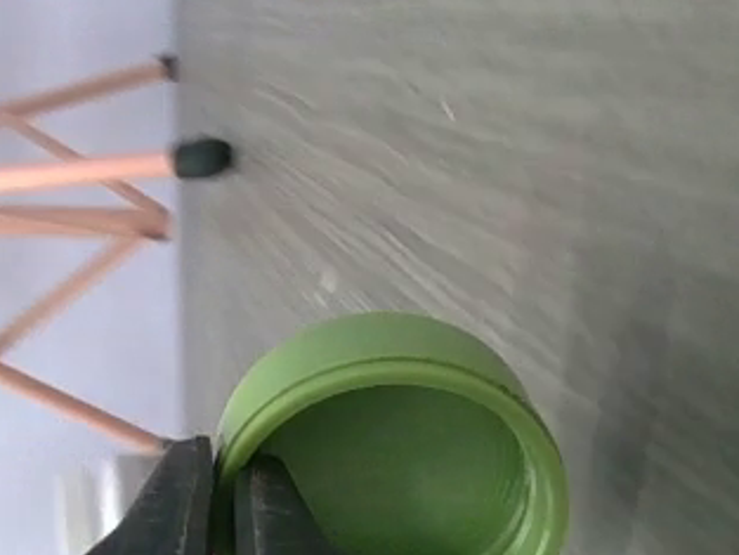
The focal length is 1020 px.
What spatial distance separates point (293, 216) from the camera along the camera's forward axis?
35.6 centimetres

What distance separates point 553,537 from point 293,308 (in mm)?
230

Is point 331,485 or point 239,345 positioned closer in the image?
point 331,485

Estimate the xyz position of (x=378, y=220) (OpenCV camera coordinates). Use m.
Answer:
(0.002, -0.014, 0.263)

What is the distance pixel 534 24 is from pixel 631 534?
83 millimetres

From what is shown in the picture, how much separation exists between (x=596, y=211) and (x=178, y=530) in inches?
3.28

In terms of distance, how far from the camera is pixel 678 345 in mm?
137

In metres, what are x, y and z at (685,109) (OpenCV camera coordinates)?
(0.039, -0.021, 0.135)

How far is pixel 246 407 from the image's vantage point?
134 mm

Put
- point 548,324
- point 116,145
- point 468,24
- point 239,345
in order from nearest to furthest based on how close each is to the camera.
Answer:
1. point 548,324
2. point 468,24
3. point 239,345
4. point 116,145

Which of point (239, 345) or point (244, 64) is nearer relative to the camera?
point (244, 64)

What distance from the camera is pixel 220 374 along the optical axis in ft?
1.77

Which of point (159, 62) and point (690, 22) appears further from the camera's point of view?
point (159, 62)

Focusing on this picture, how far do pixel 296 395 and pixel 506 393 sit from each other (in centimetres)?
2.6

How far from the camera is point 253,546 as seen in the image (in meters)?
0.10

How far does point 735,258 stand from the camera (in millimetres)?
127

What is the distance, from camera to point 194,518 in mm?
108

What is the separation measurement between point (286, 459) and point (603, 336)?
0.165 feet

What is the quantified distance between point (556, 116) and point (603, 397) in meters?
0.04

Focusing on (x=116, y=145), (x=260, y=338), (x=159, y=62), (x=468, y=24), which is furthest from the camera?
(x=116, y=145)

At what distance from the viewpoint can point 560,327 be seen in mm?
169

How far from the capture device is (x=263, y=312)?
41.4cm

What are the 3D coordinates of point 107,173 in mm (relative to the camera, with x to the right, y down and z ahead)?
(-126, -50, 483)
